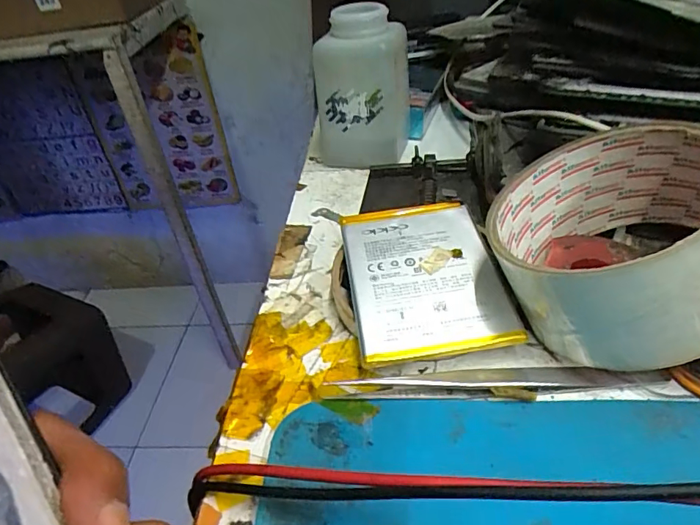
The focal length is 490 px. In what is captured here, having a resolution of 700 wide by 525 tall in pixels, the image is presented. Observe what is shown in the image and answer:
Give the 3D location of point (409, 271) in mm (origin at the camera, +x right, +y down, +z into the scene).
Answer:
(26, 4, 217)

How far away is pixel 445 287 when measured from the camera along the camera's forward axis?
0.21 m

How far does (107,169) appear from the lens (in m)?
1.53

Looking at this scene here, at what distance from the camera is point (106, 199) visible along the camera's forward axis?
1582 mm

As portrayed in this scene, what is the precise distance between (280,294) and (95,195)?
1556mm

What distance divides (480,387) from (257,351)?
0.09 metres

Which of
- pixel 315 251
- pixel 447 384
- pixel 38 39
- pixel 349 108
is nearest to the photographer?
pixel 447 384

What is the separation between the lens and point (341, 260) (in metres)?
0.23

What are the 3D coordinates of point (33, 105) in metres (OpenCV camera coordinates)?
(-0.920, -0.455, 1.438)

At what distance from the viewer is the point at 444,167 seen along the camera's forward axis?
0.31 m

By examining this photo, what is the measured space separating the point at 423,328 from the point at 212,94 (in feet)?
4.64

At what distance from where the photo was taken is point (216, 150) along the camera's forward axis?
146.5 centimetres

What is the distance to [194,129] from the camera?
144.9cm

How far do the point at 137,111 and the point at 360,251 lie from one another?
0.87 metres

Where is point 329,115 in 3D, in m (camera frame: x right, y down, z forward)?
(-0.014, -0.096, 0.323)

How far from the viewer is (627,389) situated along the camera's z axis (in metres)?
0.18

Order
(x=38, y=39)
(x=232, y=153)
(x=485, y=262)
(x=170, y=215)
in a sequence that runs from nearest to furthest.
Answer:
(x=485, y=262), (x=38, y=39), (x=170, y=215), (x=232, y=153)

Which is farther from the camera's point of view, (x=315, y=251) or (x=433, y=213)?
(x=315, y=251)

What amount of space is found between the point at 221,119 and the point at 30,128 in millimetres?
558

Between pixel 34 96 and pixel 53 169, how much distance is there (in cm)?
22.0

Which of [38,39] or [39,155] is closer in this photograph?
[38,39]

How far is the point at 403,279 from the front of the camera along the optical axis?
0.21 m

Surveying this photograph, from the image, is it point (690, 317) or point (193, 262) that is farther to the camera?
point (193, 262)
